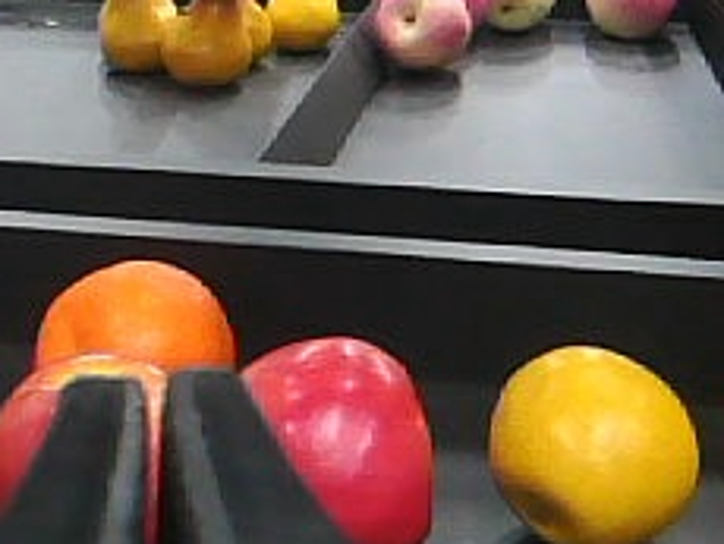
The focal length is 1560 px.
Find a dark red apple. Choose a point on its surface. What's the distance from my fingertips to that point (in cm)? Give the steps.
Where the fingertips would meet: at (155, 490), depth ≈ 12.0 cm
Dark red apple: at (344, 407), depth ≈ 59.4 cm
Ahead = object depth − fingertip depth = 59.4 − 12.0 = 47.4 cm
Right of the fingertips ≈ 7.2 cm
Down from the fingertips ≈ 8.6 cm
Distance = √(ahead² + right² + down²) = √(47.4² + 7.2² + 8.6²) = 48.7 cm
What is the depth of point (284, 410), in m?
0.597
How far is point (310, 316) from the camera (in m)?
0.806
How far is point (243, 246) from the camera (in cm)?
80.3
